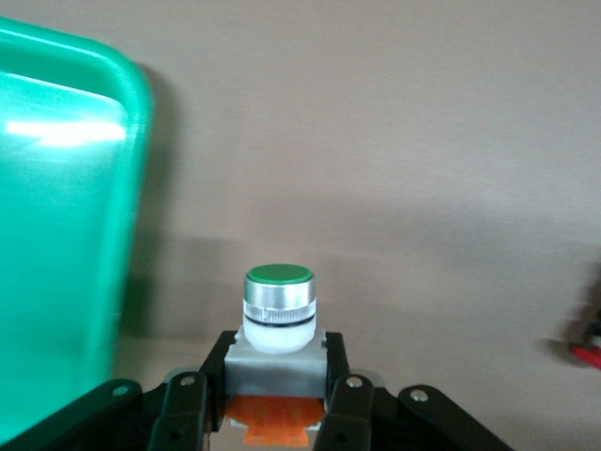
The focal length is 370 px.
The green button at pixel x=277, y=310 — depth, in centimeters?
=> From where the picture was taken, the green button at pixel x=277, y=310 is about 12.7 centimeters away.
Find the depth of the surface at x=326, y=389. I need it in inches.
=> Seen from the camera, the surface at x=326, y=389 lies at a depth of 5.1 inches.
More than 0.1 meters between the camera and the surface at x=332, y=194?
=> Yep.
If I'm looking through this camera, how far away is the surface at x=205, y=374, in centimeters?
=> From the lens, the surface at x=205, y=374 is about 12.3 centimeters away.
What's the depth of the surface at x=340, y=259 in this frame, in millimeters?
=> The range from the camera to the surface at x=340, y=259 is 216 millimeters.
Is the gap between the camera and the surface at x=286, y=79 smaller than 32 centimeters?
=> Yep.
